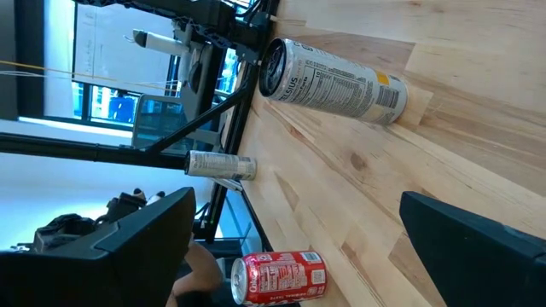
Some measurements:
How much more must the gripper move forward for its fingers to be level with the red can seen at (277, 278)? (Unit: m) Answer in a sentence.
The forward offset of the red can seen at (277, 278) from the gripper's fingertips along the tool axis is 0.175 m.
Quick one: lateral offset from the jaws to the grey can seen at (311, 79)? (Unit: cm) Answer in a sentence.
Taken left-right from the claw, the grey can seen at (311, 79) is located 2.0 cm right.
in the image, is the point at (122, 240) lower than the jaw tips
Yes.
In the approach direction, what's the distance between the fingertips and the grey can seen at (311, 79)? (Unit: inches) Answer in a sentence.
Only counting the approach direction, the grey can seen at (311, 79) is forward of the fingertip plane by 6.4 in.
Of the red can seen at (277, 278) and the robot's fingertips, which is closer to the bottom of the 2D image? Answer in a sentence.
The red can seen at (277, 278) is nearer the bottom of the 2D image than the robot's fingertips.
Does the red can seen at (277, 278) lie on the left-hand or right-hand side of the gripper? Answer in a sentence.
To line up with the red can seen at (277, 278), the gripper must shift left.
